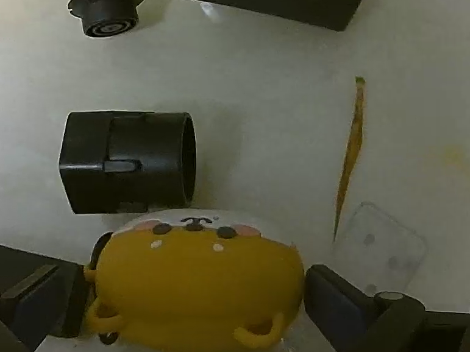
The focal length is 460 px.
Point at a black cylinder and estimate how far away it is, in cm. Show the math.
Location: (130, 163)
Opposite edges: (127, 111), (127, 211)
Apparent size = 211 - 111 = 100 px
True size ~ 3.8 cm
Distance = focal length * true size / apparent size = 460 * 3.8 / 100 = 17.5 cm
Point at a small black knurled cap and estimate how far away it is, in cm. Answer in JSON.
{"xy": [108, 8], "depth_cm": 21.9}
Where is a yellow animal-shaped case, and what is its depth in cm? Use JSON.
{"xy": [200, 288], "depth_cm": 12.9}
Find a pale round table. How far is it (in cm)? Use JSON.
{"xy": [468, 117], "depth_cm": 18.2}
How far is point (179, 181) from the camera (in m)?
0.17
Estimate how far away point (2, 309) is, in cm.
9.3
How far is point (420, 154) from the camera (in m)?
0.18
